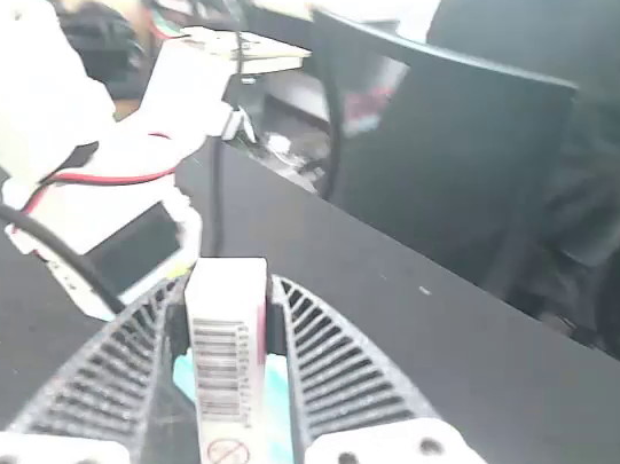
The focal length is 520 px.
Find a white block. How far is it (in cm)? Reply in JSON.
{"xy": [224, 364], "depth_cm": 12.4}
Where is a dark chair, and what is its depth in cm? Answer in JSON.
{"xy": [439, 148], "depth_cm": 74.0}
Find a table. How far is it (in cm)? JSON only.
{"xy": [382, 308], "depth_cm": 45.0}
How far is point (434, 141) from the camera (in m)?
0.741
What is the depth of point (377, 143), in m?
0.816
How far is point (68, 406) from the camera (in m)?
0.084
